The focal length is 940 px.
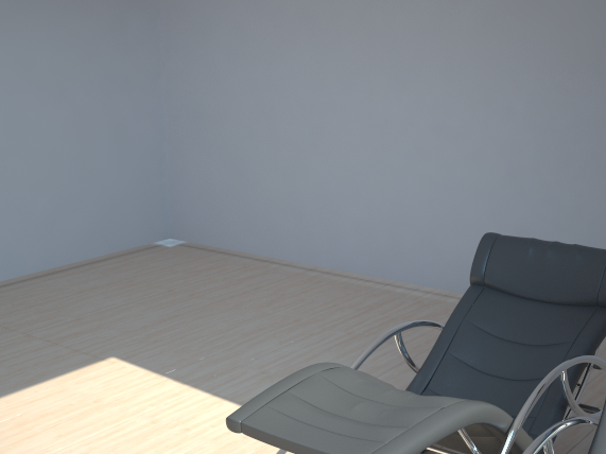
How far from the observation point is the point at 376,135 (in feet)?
22.8

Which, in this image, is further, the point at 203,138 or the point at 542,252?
the point at 203,138

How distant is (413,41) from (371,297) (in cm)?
186

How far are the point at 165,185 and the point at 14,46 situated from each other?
6.31 feet

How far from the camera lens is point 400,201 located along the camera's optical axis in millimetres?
6929

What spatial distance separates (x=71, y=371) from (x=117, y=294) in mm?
1562

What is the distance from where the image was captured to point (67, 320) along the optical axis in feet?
21.1

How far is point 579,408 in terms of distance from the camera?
3783 millimetres

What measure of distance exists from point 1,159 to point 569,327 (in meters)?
4.70

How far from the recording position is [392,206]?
6987 mm

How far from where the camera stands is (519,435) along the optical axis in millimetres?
3436

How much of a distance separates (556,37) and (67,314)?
3774 mm

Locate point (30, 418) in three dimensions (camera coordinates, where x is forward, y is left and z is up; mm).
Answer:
(4882, 1388, -974)

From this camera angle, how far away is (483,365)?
4.12 m

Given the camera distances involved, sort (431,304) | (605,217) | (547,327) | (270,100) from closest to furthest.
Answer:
1. (547,327)
2. (605,217)
3. (431,304)
4. (270,100)

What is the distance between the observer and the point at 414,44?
6.61 metres

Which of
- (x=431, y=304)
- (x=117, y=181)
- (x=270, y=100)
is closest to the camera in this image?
(x=431, y=304)

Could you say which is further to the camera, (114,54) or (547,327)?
(114,54)

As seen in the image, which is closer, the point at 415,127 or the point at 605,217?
the point at 605,217

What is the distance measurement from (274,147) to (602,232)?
9.14ft

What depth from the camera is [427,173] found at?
22.1ft

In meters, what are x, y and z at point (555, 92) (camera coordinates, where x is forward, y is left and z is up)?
(6.01, -1.63, 0.87)

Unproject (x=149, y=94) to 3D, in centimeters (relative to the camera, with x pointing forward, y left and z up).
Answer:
(820, 134, 115)
